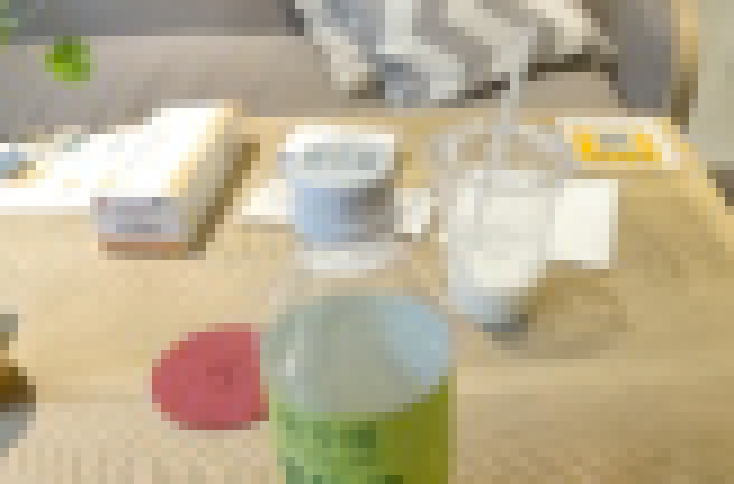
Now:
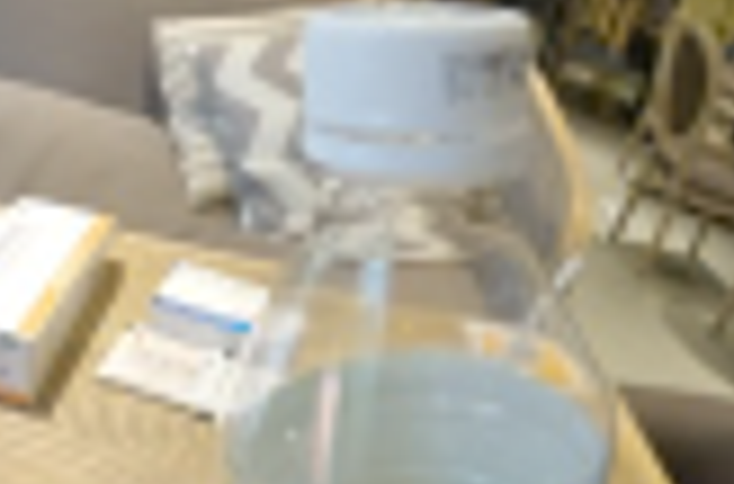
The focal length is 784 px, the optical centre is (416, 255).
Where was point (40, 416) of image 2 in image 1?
[196, 256]
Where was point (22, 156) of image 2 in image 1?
[183, 90]
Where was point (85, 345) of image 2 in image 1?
[228, 203]
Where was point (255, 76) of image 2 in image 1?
out of view
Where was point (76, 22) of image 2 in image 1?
out of view
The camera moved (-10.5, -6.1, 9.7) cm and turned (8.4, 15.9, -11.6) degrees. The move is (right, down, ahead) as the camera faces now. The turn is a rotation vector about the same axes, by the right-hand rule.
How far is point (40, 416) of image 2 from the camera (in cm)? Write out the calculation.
Same point in image 1: (196, 256)
Lens distortion: too large to triangulate
Estimated depth: about 39.8 cm
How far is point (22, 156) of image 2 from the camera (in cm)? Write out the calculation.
Same point in image 1: (183, 90)
Lens distortion: too large to triangulate
Estimated depth: about 113.7 cm
